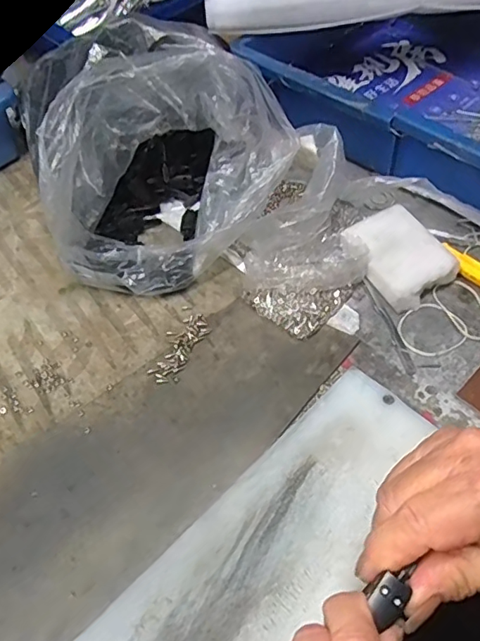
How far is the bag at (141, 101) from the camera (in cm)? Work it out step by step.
Edge pixels: (27, 146), (298, 146)
True size ≈ 23.9 cm
Size in pixels = 298 - 27 = 271 px
Focal length ≈ 510 px
Distance from the camera = focal length × true size / size in pixels = 510 × 23.9 / 271 = 45.0 cm
